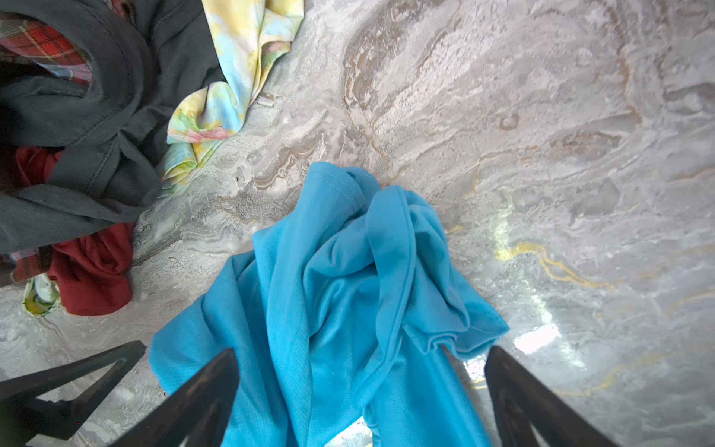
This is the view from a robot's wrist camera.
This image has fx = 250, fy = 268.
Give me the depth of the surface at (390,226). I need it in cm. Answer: 14.4 centimetres
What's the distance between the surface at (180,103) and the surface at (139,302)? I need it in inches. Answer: 9.0 inches
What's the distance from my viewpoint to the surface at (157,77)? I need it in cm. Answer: 25.4 centimetres
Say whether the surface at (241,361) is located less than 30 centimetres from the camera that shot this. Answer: Yes
